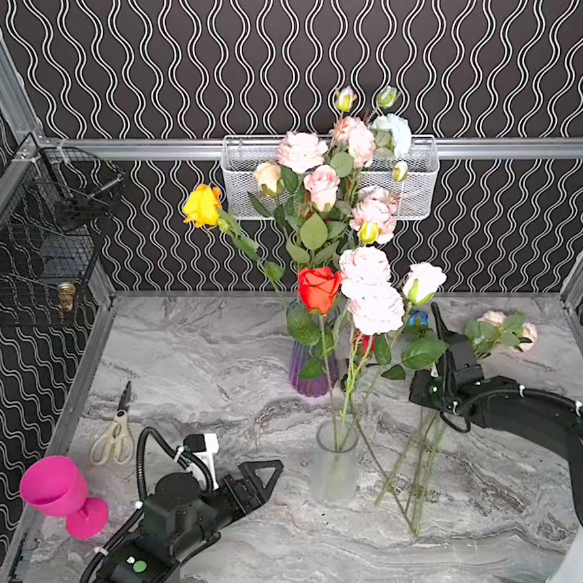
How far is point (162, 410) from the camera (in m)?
1.017
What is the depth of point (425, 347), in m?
0.669
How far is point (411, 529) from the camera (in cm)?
86.1
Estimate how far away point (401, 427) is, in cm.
99.3
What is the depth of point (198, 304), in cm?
120.6
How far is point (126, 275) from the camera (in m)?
1.215
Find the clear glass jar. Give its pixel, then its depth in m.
(335, 456), 0.815 m
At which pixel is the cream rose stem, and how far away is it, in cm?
(268, 175), 80.9 cm
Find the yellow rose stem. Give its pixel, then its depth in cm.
(202, 202), 77.7 cm
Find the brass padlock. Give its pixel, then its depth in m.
(66, 289), 0.824 m
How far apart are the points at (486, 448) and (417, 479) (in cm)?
16.3
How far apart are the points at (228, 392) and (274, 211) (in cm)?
40.8
